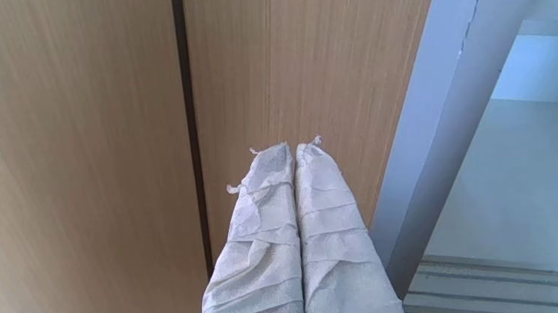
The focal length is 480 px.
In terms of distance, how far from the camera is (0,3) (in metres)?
0.30

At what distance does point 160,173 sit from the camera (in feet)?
1.33

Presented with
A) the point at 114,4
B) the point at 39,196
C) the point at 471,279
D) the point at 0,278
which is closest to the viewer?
the point at 114,4

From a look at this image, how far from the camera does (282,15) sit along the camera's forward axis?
305 millimetres

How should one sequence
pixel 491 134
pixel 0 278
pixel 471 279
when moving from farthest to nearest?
pixel 491 134
pixel 471 279
pixel 0 278

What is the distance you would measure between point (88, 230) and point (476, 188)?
793mm

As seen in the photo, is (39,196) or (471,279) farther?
(471,279)

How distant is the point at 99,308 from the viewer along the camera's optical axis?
0.58 meters

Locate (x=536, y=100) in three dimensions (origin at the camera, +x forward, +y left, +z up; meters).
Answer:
(1.234, -0.622, 0.134)

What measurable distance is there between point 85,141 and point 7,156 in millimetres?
80

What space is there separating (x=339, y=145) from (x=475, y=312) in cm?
57.8

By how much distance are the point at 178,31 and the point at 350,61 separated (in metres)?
0.11

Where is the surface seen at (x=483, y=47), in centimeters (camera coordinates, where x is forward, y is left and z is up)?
(45.5, -18.1, 9.7)

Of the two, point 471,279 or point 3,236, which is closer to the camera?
point 3,236

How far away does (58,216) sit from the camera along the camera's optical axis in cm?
45.2

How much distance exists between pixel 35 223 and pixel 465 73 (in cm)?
43.9

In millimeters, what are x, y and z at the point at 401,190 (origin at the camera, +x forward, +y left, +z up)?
(568, -139, -40)

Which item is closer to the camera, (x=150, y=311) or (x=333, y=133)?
(x=333, y=133)

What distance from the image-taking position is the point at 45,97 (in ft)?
1.16

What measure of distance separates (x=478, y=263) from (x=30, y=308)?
2.370 feet

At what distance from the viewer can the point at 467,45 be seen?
44.7cm

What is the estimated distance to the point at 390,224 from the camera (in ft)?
2.00

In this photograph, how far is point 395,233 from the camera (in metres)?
0.63
